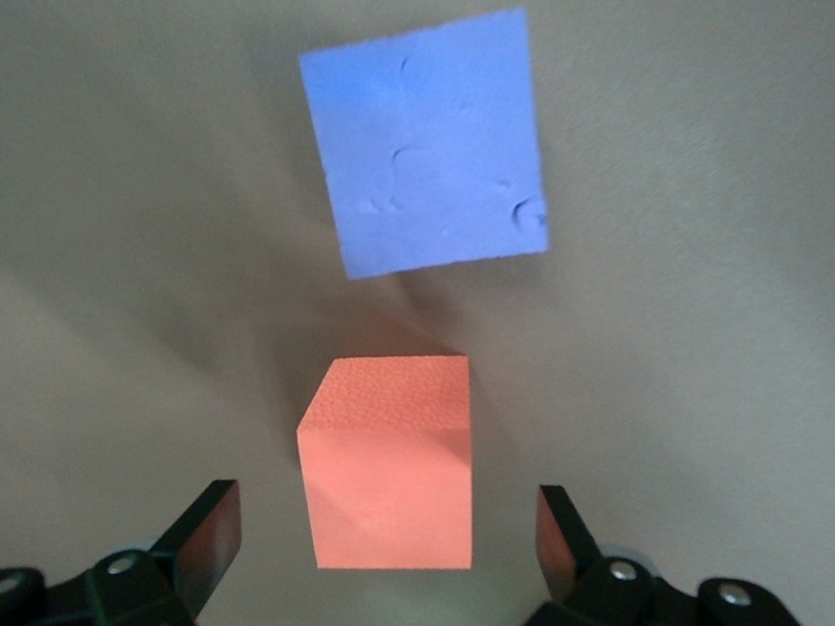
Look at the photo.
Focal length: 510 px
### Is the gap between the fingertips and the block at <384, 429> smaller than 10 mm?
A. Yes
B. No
B

